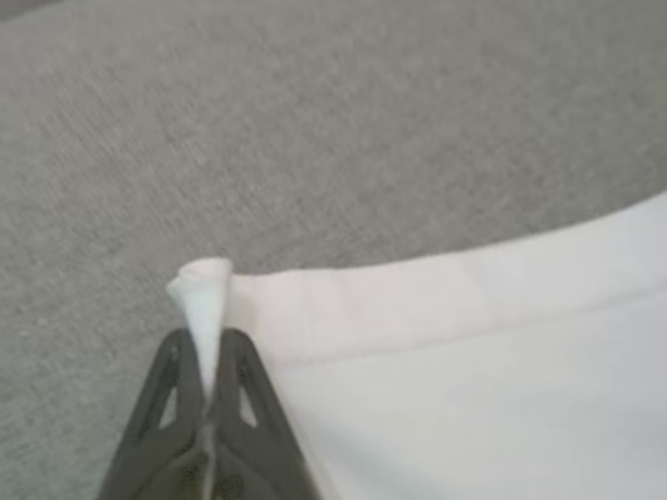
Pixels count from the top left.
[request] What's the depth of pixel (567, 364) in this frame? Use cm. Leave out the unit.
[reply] 12.9
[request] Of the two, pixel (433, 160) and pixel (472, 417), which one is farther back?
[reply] pixel (433, 160)
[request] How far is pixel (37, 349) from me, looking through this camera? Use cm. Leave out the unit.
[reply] 10.9
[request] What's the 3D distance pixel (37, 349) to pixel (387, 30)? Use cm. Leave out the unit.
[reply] 12.0
